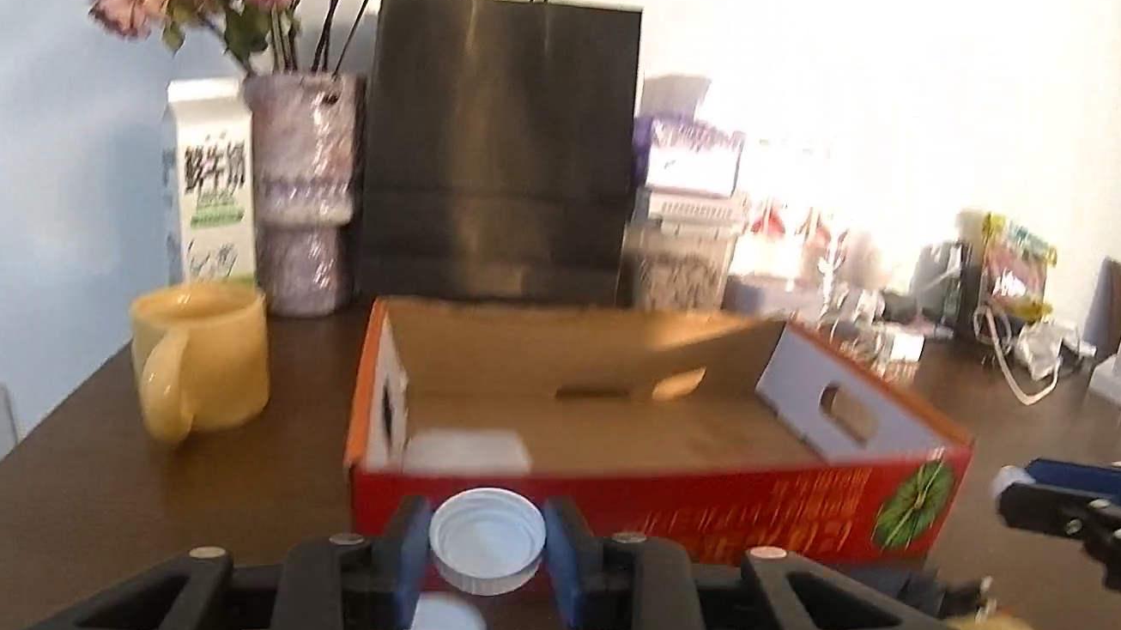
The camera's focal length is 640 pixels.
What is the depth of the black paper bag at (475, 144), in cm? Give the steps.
Actual size ≈ 26.0 cm
Endpoints: (362, 137), (635, 155)
Size in the image = sqrt((635 - 362)^2 + (155 - 137)^2) = 274 px
Distance from the camera = focal length * actual size / size in the image = 640 * 26.0 / 274 = 60.7 cm
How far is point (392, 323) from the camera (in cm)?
45.1
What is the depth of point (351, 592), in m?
0.092
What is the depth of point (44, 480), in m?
0.315
